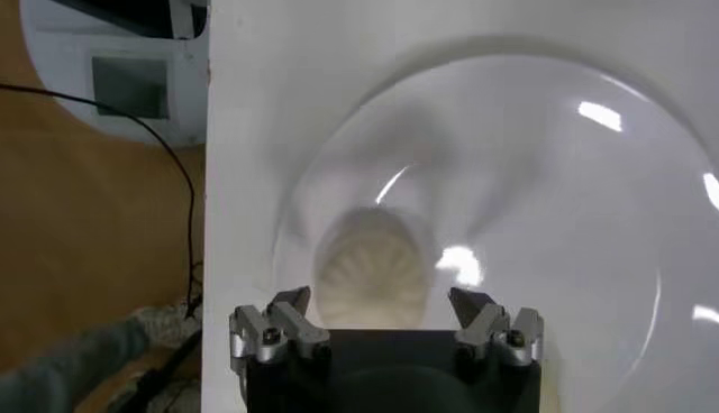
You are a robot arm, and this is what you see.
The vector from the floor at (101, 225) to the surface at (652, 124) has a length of 123.7 cm.
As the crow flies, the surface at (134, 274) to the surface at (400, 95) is 109.0 cm.
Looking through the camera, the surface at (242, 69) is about 27.1 cm away.
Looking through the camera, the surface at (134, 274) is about 104.9 cm away.
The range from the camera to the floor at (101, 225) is 104.0 cm.
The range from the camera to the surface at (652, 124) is 23.4 cm.
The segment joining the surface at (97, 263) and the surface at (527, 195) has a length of 119.8 cm.
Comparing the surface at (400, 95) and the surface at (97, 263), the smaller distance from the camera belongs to the surface at (400, 95).
